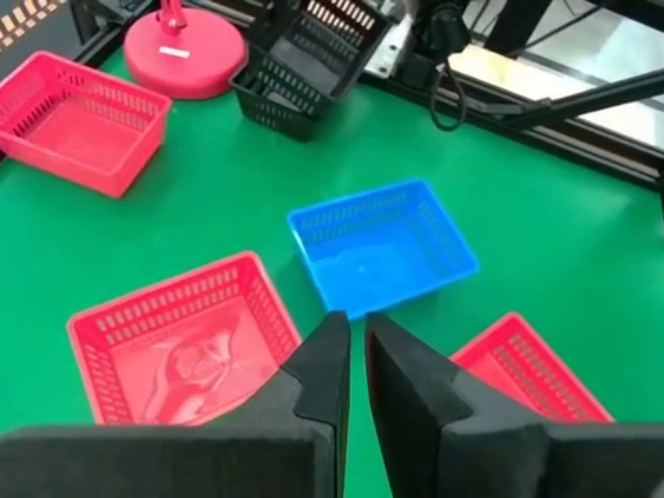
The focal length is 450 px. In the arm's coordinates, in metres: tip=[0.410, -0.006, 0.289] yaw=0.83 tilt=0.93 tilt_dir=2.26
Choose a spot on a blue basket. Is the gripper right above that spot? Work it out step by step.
Blue basket: pixel (385, 249)
Going straight down, the gripper lands at: (263, 474)
Gap right in the image ≈ 0.111 m
Gap up in the image ≈ 0.213 m
Image right, in the arm's axes = (cos(yaw), sin(yaw)) = (cos(0.83), sin(0.83)) = (0.675, 0.738)
Image up, in the arm's axes = (-sin(yaw), cos(yaw)) = (-0.738, 0.675)
Move = gap right × image right + gap up × image up = 0.111 × (0.675, 0.738) + 0.213 × (-0.738, 0.675) = (-0.082, 0.226) m
New position = tip + move = (0.410, -0.006) + (-0.082, 0.226) = (0.328, 0.220) m
Length of the move = √((-0.082)² + 0.226²) = 0.240 m
Lined up (within 0.02 m)? 0.240 ≥ 0.02, so no
